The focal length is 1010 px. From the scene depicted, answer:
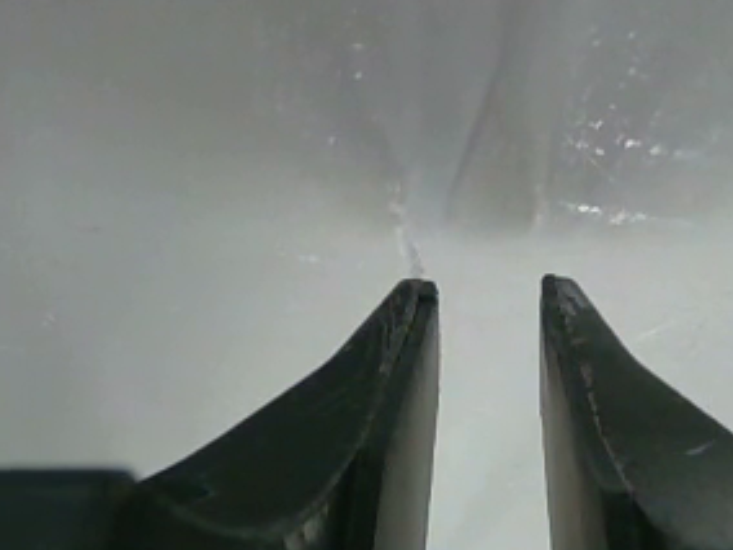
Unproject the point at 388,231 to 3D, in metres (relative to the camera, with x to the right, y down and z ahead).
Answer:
(0.004, -0.007, 0.160)

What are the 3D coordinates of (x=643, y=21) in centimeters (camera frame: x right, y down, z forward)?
(3.4, -3.1, 11.8)

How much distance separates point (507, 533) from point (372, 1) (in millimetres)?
191

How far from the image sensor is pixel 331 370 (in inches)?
4.25

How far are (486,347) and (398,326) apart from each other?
71 millimetres

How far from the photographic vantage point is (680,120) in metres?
0.13

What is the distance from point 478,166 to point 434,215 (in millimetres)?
14

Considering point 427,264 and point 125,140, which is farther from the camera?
point 427,264

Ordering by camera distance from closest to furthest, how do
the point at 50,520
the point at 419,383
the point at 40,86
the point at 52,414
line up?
the point at 50,520 → the point at 419,383 → the point at 40,86 → the point at 52,414

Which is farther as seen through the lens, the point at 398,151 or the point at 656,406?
the point at 398,151

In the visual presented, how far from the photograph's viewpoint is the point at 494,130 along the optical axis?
138 millimetres

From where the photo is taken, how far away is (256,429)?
0.304 ft

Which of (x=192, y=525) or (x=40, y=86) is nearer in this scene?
(x=192, y=525)

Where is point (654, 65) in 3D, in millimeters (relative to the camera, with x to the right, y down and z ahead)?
(37, -27, 124)

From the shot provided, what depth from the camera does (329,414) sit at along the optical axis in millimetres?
96

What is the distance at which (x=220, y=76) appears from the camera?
13.3 cm

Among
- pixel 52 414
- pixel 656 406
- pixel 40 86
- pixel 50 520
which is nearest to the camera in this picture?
pixel 50 520

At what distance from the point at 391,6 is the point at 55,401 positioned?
0.448ft

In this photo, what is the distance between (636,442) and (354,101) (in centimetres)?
6.7

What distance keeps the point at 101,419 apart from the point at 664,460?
16.9 centimetres

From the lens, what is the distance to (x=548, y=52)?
12.4 centimetres

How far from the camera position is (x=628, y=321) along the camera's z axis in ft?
0.59

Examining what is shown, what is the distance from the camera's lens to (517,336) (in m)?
0.19
